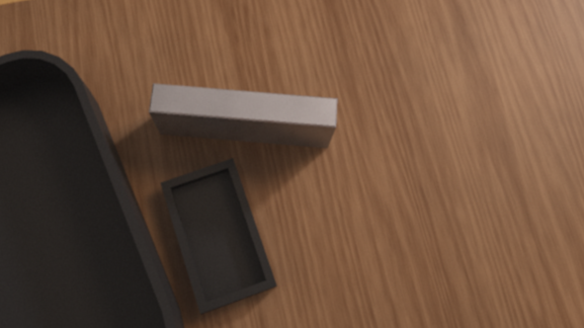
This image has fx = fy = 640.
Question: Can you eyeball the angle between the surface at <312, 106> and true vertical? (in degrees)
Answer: 90°.

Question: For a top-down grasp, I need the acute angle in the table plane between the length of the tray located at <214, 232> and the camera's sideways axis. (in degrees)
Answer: 70°.

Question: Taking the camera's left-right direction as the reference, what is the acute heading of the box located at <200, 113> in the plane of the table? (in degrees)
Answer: 4°.

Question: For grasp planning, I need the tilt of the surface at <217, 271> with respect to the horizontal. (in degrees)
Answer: 0°.

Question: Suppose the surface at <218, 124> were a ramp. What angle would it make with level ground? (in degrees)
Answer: 90°.

